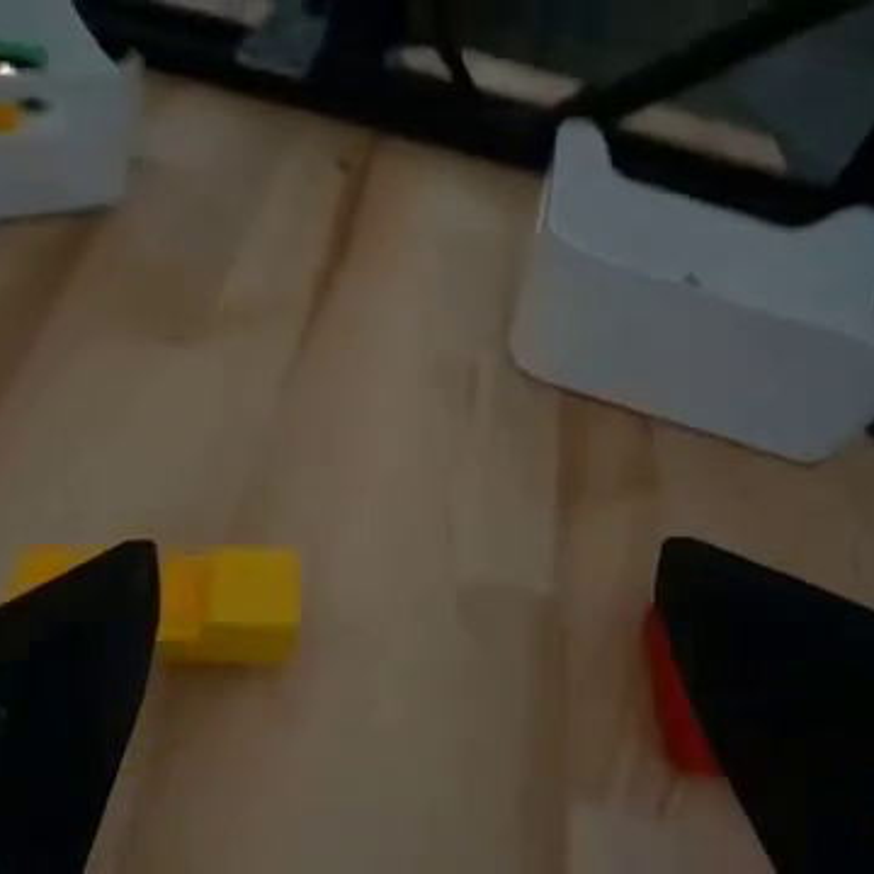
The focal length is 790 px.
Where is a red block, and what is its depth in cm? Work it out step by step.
Pixel: (676, 729)
Edge pixels: (644, 637), (697, 773)
Apparent size = sqrt((697 - 644)^2 + (773 - 637)^2) = 146 px
True size: about 5.4 cm
Depth = focal length * true size / apparent size = 790 * 5.4 / 146 = 29.2 cm
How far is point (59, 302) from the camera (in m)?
0.38
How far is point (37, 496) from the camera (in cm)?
30.4
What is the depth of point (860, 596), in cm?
35.1
